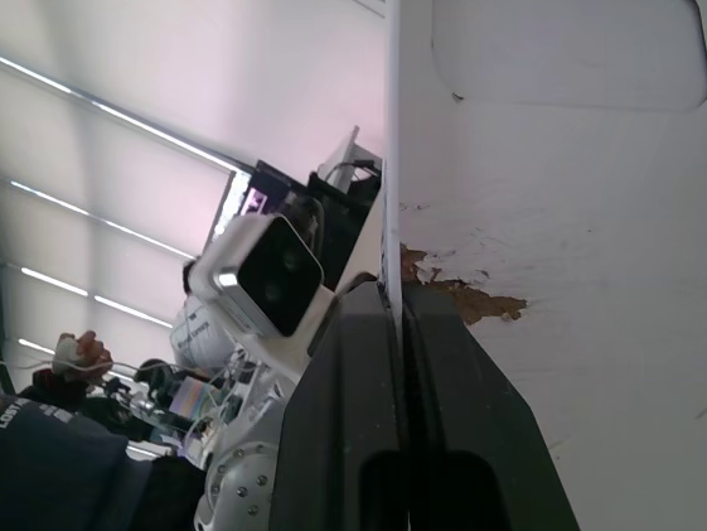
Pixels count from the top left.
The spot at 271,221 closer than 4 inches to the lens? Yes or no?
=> No
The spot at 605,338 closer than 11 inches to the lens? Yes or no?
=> Yes
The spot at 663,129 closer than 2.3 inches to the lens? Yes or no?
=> No
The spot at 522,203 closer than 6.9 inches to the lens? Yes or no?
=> Yes
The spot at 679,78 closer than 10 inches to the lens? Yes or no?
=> Yes
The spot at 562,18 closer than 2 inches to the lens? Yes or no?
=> No
